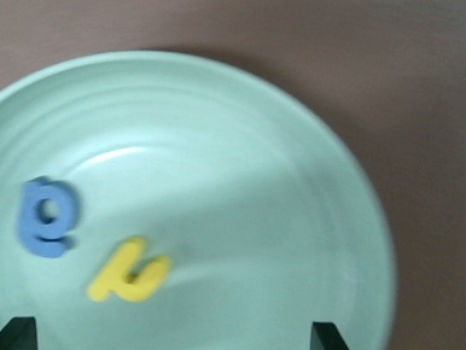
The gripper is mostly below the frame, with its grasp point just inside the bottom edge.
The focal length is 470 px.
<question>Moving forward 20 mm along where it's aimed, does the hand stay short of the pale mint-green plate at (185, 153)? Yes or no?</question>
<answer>yes</answer>
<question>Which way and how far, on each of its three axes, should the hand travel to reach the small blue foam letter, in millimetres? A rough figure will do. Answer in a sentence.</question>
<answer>59 mm left, 38 mm up and 46 mm forward to get there.</answer>
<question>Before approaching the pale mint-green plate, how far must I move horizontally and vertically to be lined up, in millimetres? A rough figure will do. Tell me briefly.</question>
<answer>I'd say 2 mm right and 65 mm up.</answer>
